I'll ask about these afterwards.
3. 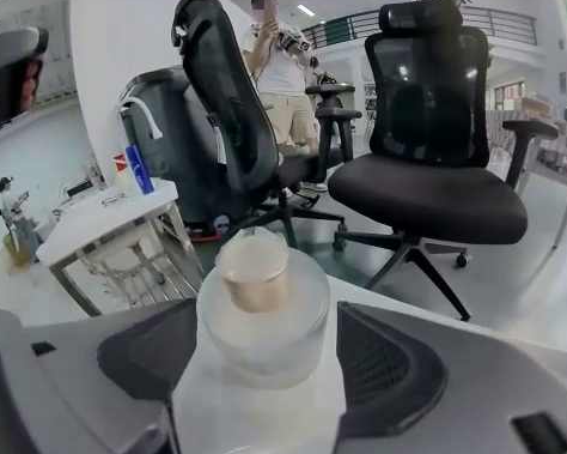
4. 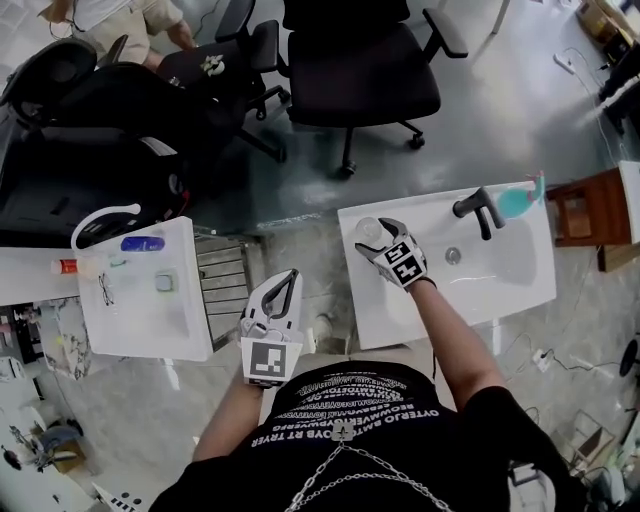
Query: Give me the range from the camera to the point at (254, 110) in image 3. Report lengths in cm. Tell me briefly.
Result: 51.8 centimeters or so.
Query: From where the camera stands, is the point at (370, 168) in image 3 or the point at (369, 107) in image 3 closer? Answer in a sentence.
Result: The point at (370, 168) in image 3 is closer to the camera.
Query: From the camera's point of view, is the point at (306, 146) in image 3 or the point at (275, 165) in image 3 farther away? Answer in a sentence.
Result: The more distant is the point at (306, 146) in image 3.
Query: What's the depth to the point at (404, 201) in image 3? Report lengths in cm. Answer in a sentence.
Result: It's about 36.6 centimeters away.
